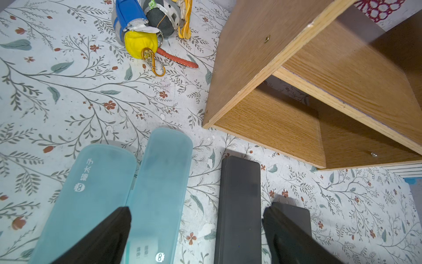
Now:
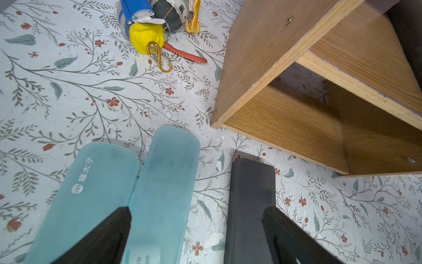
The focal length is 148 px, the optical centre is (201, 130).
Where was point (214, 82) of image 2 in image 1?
[205, 85]
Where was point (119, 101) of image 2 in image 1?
[115, 104]
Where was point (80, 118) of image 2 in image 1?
[79, 121]
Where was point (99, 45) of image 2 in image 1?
[95, 50]
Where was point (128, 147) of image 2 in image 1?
[125, 148]
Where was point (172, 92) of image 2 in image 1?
[166, 95]
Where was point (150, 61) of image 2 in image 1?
[144, 66]
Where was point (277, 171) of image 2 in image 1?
[263, 167]
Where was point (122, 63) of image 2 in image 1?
[117, 67]
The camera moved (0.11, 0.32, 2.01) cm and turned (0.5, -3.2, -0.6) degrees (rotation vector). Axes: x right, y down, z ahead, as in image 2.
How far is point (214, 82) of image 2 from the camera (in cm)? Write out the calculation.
Same point in image 1: (205, 85)
Lens distortion: small
Without the rotation = (205, 85) rotated by (-0.5, 3.2, 0.6) degrees = (214, 86)
Disparity in y = 86 - 82 = 4 px, too small to triangulate
Estimated depth: about 29.2 cm
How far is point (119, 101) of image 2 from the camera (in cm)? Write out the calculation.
Same point in image 1: (115, 104)
Lens distortion: small
Without the rotation = (115, 104) rotated by (-0.5, 3.2, 0.6) degrees = (126, 105)
Disparity in x = 126 - 119 = 7 px, too small to triangulate
Estimated depth: about 22.6 cm
